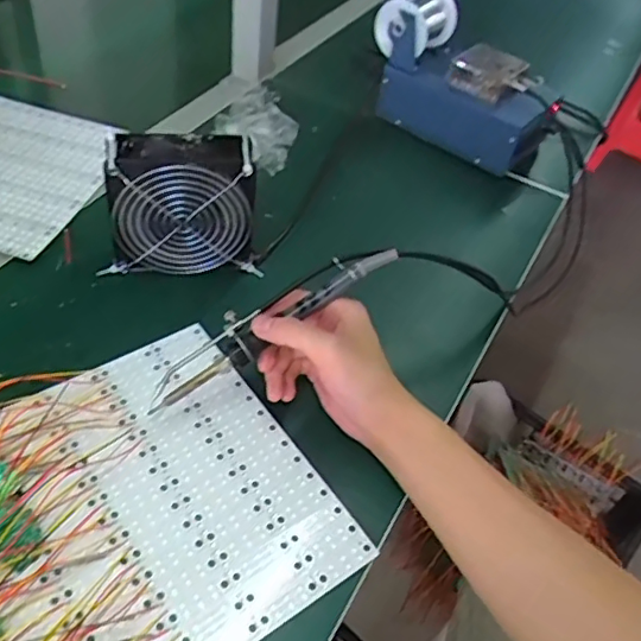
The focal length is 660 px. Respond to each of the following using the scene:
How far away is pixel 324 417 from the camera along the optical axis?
50.4 cm

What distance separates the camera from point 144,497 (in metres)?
0.445

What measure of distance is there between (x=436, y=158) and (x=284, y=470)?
46.8 cm

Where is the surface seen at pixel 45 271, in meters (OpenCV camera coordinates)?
(-0.242, -0.043, 0.572)

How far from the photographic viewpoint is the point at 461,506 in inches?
17.03

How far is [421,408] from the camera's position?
1.515 feet

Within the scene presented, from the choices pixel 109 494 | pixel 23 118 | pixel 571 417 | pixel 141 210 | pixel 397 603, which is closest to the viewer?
pixel 109 494

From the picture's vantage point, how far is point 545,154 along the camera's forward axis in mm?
744

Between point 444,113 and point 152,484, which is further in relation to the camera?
point 444,113

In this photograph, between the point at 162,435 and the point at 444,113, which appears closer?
the point at 162,435

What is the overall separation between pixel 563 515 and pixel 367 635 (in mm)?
393

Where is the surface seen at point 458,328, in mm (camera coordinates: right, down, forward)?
(127, 7, 618)

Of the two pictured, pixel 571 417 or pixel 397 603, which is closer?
pixel 397 603

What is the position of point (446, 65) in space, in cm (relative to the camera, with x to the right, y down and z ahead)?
(14.1, -28.5, 75.3)

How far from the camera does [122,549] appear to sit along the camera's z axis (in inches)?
16.55

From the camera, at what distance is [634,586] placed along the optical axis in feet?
1.269

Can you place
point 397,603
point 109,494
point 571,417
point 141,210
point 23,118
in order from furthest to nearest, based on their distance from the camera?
point 571,417 → point 397,603 → point 23,118 → point 141,210 → point 109,494

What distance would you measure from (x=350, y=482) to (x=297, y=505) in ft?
0.140

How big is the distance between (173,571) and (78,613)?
0.198 ft

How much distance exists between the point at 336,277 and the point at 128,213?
181 mm

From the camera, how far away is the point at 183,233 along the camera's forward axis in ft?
1.827

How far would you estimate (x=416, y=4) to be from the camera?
727 millimetres

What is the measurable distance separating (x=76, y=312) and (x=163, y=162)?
14.9 cm
